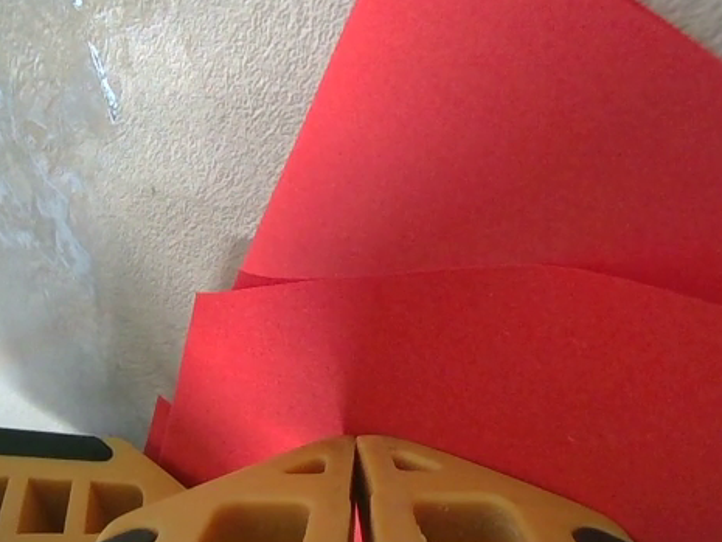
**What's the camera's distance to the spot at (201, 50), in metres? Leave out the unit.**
0.078

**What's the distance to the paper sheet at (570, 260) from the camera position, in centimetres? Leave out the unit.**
6.1

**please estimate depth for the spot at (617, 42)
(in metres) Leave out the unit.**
0.049

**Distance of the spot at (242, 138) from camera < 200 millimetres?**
Yes.

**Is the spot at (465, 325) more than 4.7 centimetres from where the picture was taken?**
Yes.

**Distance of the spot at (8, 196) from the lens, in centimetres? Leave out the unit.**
13.2

